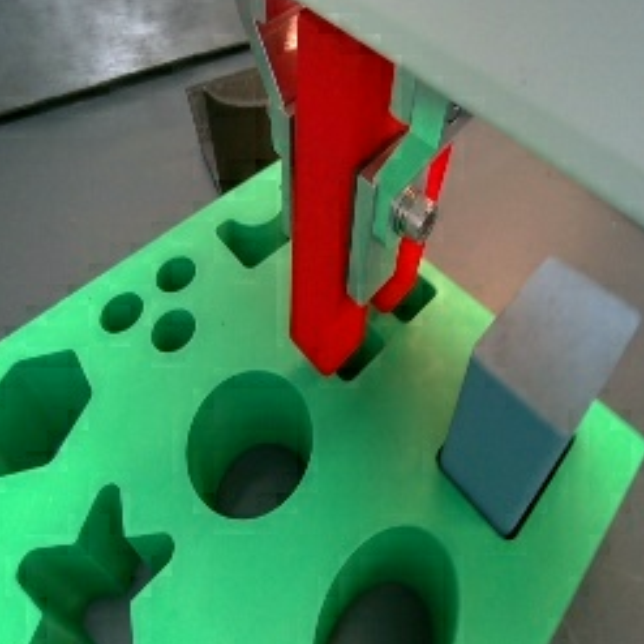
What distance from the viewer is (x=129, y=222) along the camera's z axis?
1.083 feet

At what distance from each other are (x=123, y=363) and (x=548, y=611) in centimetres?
18.7

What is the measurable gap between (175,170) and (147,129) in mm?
75

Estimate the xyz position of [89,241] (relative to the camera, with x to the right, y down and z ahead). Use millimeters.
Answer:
(-185, -48, 319)

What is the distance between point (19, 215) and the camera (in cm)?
33.9

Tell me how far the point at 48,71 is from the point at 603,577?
565mm

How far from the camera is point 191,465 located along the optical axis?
17.1cm

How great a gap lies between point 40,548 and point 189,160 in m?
0.29

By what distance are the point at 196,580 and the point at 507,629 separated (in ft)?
0.34

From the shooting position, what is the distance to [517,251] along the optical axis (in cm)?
30.0

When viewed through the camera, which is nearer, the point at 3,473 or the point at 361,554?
the point at 361,554

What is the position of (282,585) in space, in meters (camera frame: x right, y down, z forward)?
(-0.014, 0.069, 0.140)

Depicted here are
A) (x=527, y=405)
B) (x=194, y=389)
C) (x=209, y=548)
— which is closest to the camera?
(x=527, y=405)

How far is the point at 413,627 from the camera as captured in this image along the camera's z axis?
17.1 cm

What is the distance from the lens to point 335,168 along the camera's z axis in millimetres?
112

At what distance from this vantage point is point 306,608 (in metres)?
0.14

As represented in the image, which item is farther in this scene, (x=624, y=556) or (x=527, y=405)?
(x=624, y=556)

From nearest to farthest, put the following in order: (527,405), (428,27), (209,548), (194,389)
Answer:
(428,27)
(527,405)
(209,548)
(194,389)

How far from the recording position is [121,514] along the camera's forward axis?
0.553 feet

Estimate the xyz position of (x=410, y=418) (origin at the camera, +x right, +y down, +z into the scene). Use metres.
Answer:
(0.037, 0.031, 0.173)

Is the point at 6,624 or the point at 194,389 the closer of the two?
the point at 6,624

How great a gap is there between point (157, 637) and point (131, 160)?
33.7cm

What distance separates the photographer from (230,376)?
18.6 centimetres
